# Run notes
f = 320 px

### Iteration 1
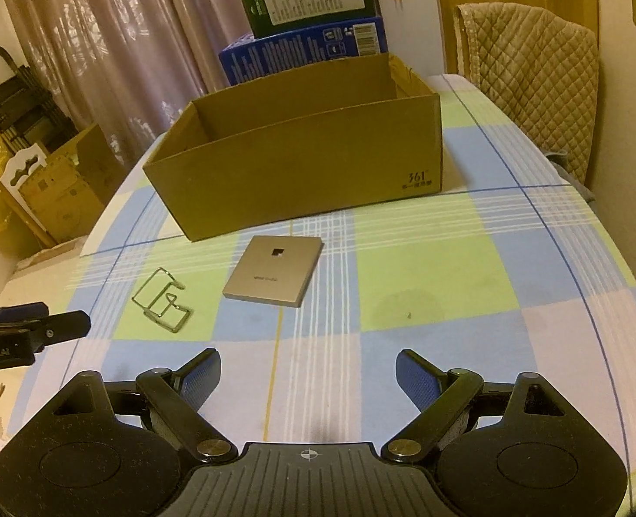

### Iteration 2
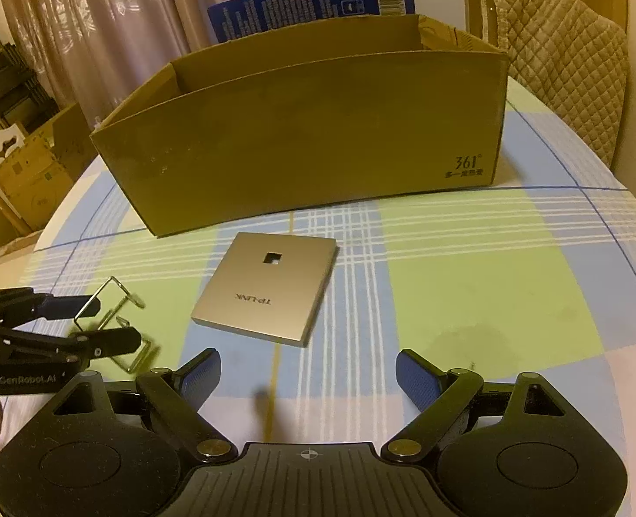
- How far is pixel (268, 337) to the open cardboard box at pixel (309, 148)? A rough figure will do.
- 141 mm
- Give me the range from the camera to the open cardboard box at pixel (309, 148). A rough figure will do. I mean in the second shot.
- 239 mm
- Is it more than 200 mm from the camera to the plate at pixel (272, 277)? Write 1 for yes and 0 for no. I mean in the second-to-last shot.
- 1
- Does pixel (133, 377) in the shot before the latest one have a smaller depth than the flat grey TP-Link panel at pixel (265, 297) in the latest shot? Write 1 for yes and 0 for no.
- 0
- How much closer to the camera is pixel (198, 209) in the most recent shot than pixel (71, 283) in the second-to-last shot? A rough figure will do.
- 156 mm
